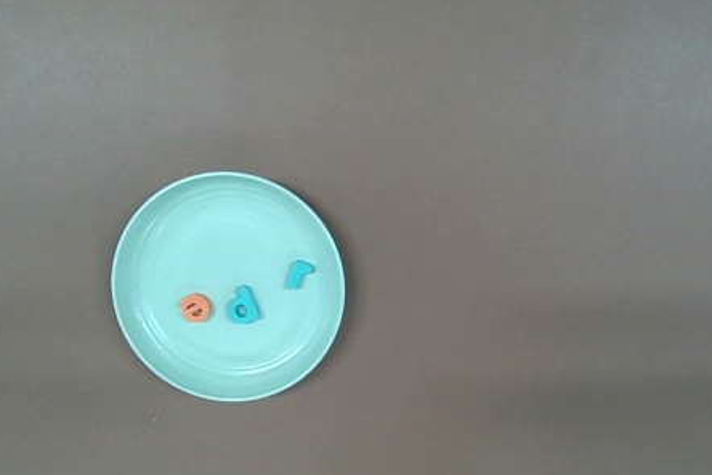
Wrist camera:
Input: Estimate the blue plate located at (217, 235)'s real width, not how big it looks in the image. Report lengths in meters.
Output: 0.197 meters.
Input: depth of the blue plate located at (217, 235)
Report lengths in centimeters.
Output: 53.7 centimeters.
